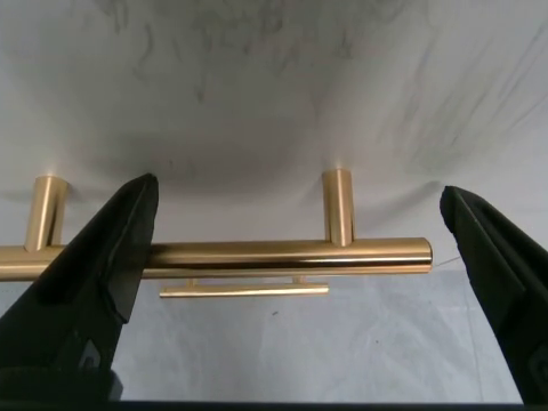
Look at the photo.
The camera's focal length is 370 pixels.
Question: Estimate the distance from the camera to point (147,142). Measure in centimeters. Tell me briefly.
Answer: Estimated at 12.0 centimeters.

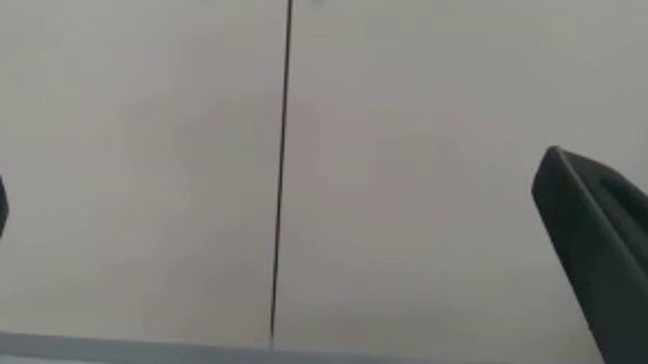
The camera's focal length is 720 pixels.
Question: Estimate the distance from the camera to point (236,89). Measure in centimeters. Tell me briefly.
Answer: Estimated at 56.8 centimeters.

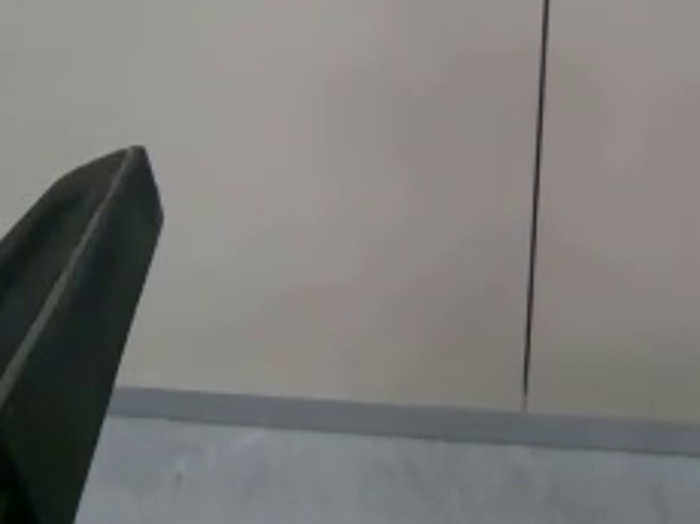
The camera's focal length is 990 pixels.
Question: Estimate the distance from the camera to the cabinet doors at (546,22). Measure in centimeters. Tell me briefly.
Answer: Estimated at 54.0 centimeters.

